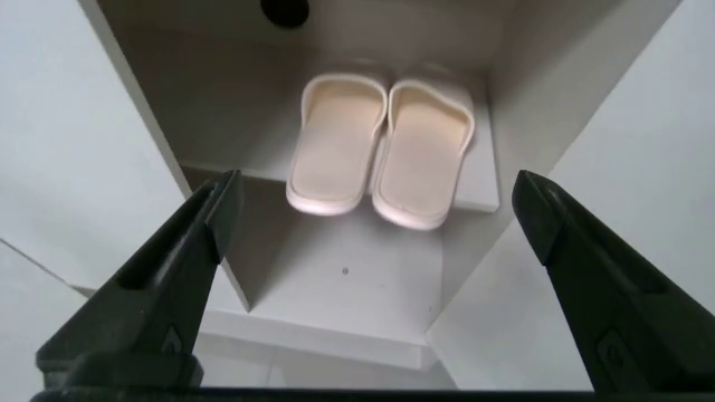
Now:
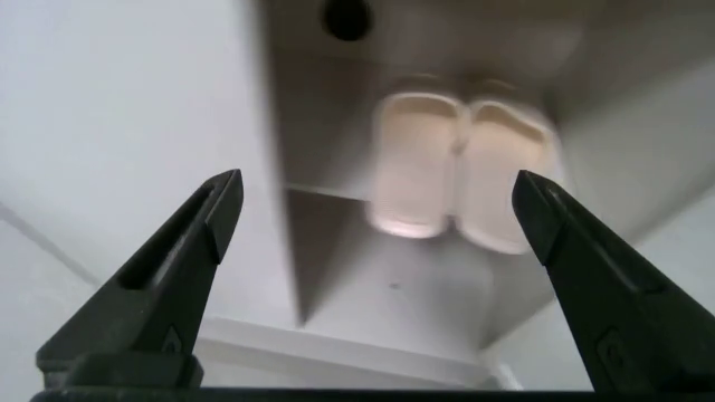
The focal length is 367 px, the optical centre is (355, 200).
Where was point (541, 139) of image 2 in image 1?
[465, 119]
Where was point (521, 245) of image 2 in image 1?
[435, 222]
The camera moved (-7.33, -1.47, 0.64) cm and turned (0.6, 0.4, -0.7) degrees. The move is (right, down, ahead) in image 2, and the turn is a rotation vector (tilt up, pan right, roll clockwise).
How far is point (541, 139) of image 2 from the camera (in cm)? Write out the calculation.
Same point in image 1: (465, 119)
Lens distortion: small
Without the rotation = (465, 119) rotated by (-0.6, -0.4, 0.7) degrees = (463, 125)
Parallax in x = 463 - 541 = -78 px
Pixels from centre = 463 - 355 = 108 px
Depth = (focal length * move right - pixels from centre * move ahead) / parallax = (367 * (-7.33) - 108 * 0.64) / (-78) = (-2690.11 - 69.12) / (-78) = -2759.23 / (-78) = 35.4 cm
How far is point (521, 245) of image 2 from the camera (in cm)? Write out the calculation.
Same point in image 1: (435, 222)
Lens distortion: small
Without the rotation = (435, 222) rotated by (-0.6, -0.4, 0.7) degrees = (432, 227)
Parallax in x = 432 - 521 = -89 px
Pixels from centre = 432 - 355 = 77 px
Depth = (focal length * move right - pixels from centre * move ahead) / parallax = (367 * (-7.33) - 77 * 0.64) / (-89) = (-2690.11 - 49.28) / (-89) = -2739.39 / (-89) = 30.8 cm
